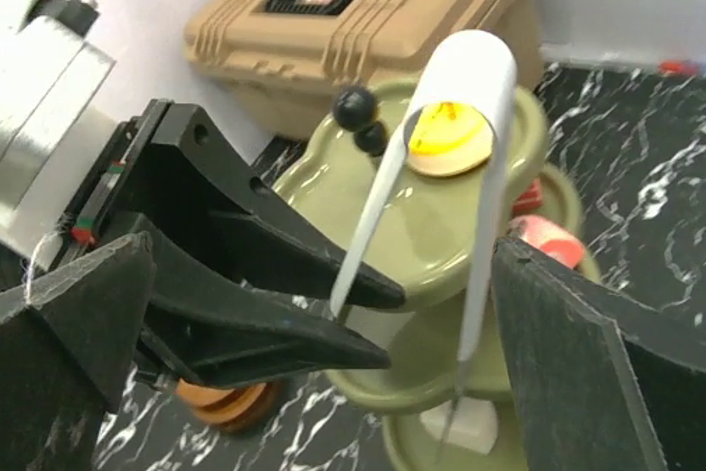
In reality, the black knob near [354, 108] is 2.8 centimetres wide.
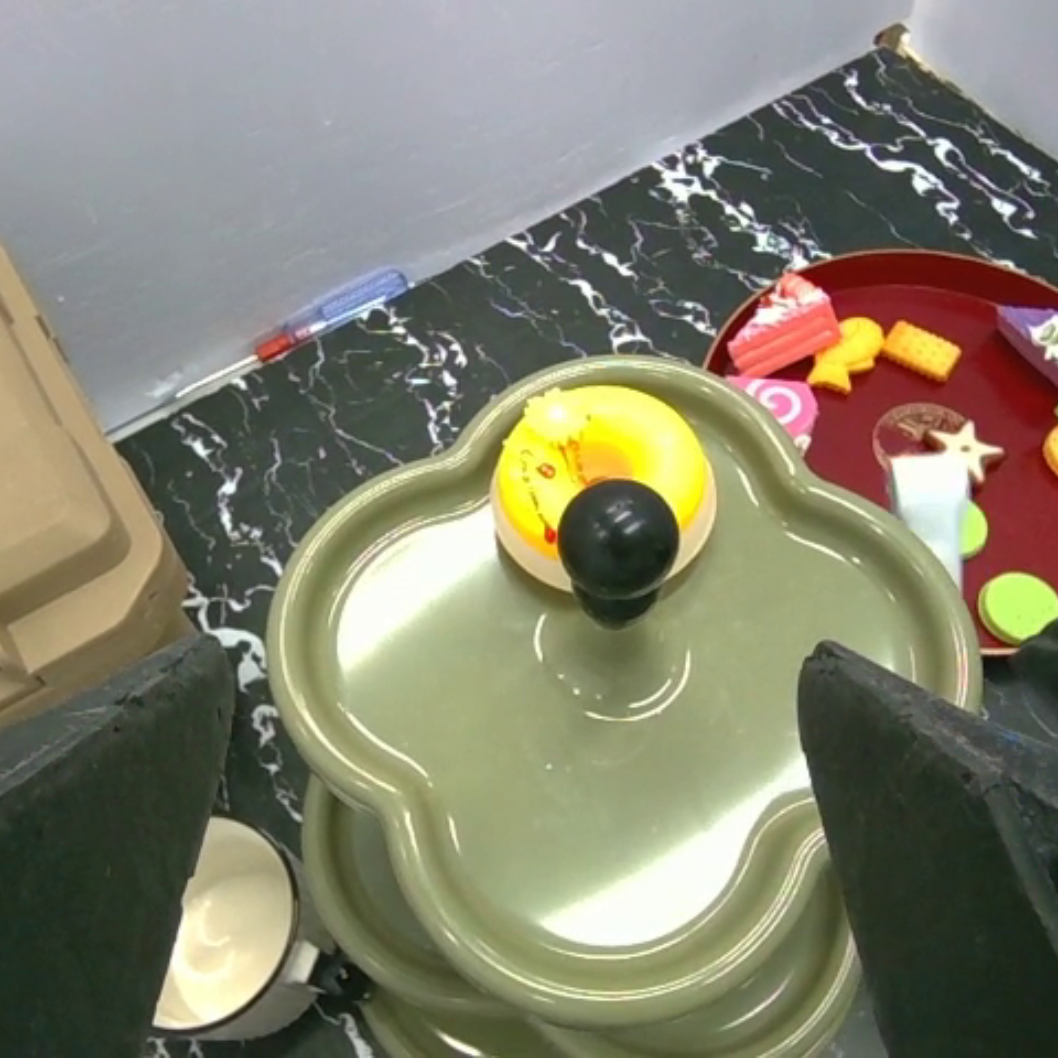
In reality, the pink cake slice near [787, 331] is 4.7 centimetres wide.
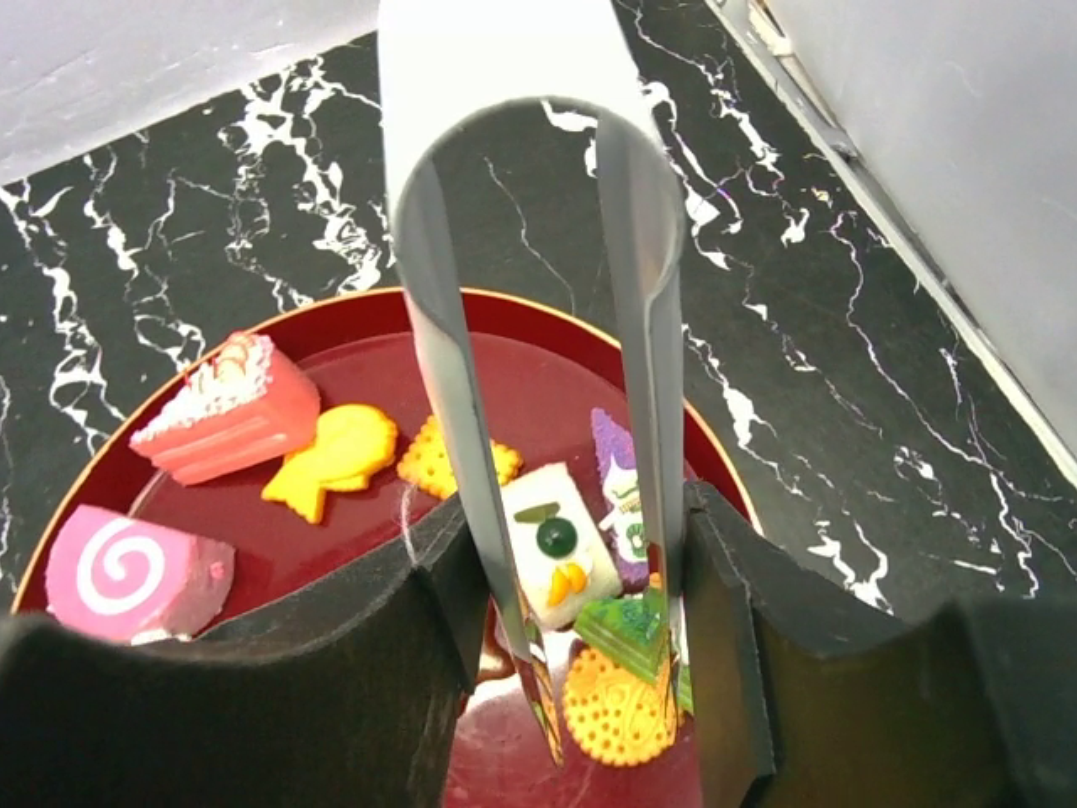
In reality, the yellow cracker near [620, 719] is 4.5 centimetres wide.
